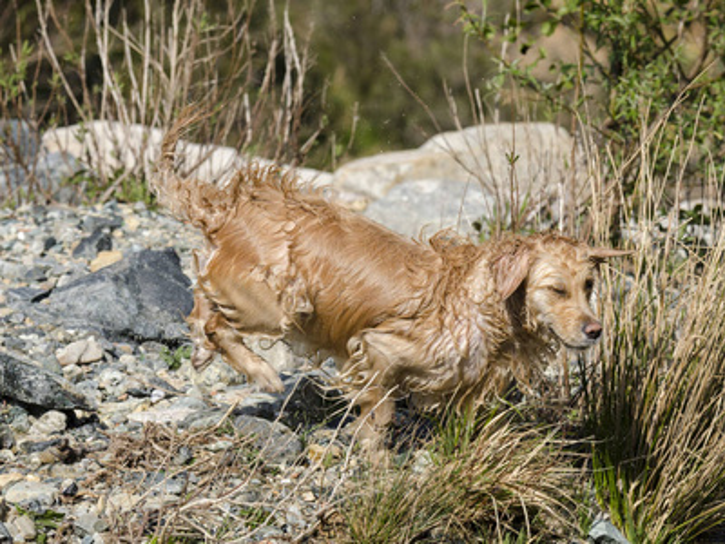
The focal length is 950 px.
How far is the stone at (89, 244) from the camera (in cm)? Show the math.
Endpoints: (71, 254), (112, 236)
Real size ~ 33.4 cm
Size in the image = sqrt((112 - 71)**2 + (254 - 236)**2) = 45 px
Distance from the camera = focal length * real size / size in the image = 950 * 33.4 / 45 = 705.1 cm
